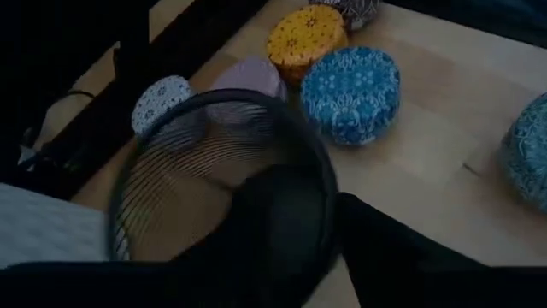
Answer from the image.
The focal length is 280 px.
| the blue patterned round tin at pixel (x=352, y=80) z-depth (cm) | 17.3 |
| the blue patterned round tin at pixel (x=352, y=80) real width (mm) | 60 |
